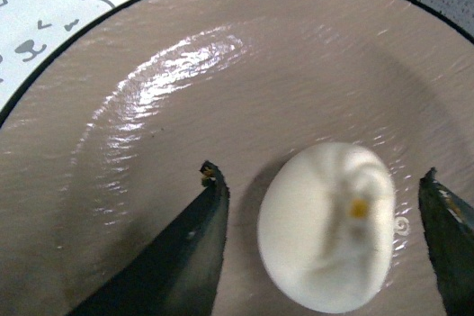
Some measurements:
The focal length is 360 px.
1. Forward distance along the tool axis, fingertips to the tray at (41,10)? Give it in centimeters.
about 17.0 centimeters
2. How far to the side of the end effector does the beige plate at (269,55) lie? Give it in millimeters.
left: 18 millimeters
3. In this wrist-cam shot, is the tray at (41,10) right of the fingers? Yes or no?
no
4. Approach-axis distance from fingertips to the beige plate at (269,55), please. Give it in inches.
about 3.8 inches
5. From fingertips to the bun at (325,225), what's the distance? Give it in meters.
about 0.019 meters
